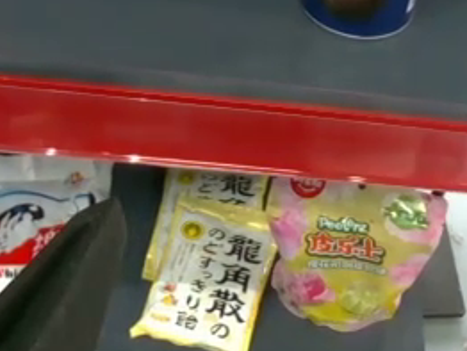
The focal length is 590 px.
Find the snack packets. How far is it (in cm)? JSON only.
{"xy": [209, 266], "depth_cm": 67.7}
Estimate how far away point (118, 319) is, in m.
0.659
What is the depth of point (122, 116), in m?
0.290
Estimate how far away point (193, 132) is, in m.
0.296
